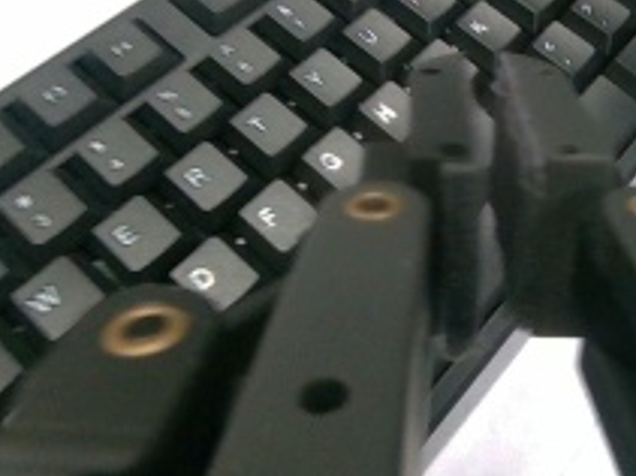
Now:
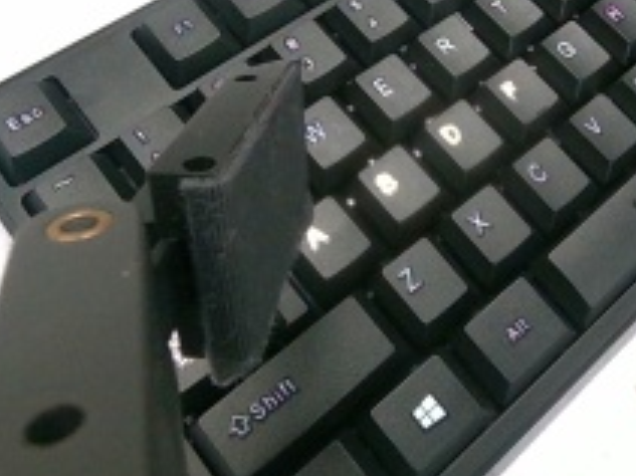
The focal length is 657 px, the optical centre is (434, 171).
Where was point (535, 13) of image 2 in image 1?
[296, 126]
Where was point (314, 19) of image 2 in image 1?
[50, 170]
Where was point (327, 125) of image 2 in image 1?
[62, 288]
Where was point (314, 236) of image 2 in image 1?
hidden
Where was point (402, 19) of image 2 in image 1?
[151, 155]
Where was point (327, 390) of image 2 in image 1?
out of view
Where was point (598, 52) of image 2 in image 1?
[366, 159]
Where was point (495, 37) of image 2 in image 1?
[256, 158]
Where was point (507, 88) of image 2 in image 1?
[266, 215]
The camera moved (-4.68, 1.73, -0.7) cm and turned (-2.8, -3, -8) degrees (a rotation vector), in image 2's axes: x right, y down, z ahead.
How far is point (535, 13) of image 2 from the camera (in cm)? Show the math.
In image 1: (296, 126)
Lens distortion: small
Corrected for the turn = (296, 126) rotated by (2.8, 3, 8) degrees = (341, 78)
Shift in x = 341 - 535 = -194 px
Pixels from centre = 341 - 434 = -93 px
Depth = (focal length · move right - pixels from centre · move ahead) / shift = (657 · (-4.68) - (-93) · (-0.7)) / (-194) = (-3074.76 - 65.1) / (-194) = -3139.86 / (-194) = 16.2 cm
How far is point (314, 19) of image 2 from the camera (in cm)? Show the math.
In image 1: (50, 170)
Lens distortion: small
Corrected for the turn = (50, 170) rotated by (2.8, 3, 8) degrees = (100, 89)
Shift in x = 100 - 314 = -214 px
Pixels from centre = 100 - 434 = -334 px
Depth = (focal length · move right - pixels from centre · move ahead) / shift = (657 · (-4.68) - (-334) · (-0.7)) / (-214) = (-3074.76 - 233.8) / (-214) = -3308.56 / (-214) = 15.5 cm
